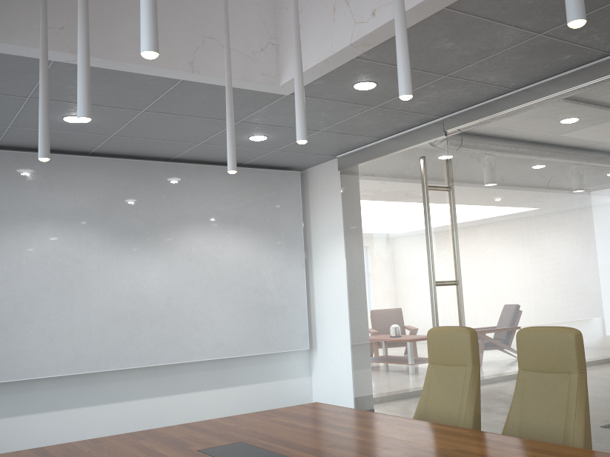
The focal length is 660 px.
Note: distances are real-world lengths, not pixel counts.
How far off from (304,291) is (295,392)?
1.39 meters

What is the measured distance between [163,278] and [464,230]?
11.9ft

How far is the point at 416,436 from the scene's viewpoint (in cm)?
347

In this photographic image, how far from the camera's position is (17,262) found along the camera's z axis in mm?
7193

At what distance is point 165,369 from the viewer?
8.13m

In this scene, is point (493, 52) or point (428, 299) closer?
point (493, 52)

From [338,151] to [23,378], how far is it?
4451mm

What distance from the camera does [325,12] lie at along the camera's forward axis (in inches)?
201

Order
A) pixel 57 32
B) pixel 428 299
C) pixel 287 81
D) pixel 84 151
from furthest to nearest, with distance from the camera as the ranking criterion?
pixel 84 151 → pixel 428 299 → pixel 287 81 → pixel 57 32

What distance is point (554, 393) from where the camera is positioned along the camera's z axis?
3711 millimetres

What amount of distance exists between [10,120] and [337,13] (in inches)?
134

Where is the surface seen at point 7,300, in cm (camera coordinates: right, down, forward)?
(-315, 76, 710)

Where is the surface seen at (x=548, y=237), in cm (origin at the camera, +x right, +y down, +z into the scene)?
(220, 8, 587)

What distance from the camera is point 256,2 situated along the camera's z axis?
18.5 ft

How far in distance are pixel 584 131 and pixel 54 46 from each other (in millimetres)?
4296

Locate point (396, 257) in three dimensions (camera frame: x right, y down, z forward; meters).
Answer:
(1.07, 0.34, 7.65)

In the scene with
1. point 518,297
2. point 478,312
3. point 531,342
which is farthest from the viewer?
point 478,312

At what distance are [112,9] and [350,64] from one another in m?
1.87

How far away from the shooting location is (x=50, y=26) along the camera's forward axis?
185 inches

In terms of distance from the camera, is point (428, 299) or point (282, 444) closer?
point (282, 444)

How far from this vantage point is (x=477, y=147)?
21.7 feet

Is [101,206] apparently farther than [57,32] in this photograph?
Yes

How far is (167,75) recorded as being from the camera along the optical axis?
5.28 meters
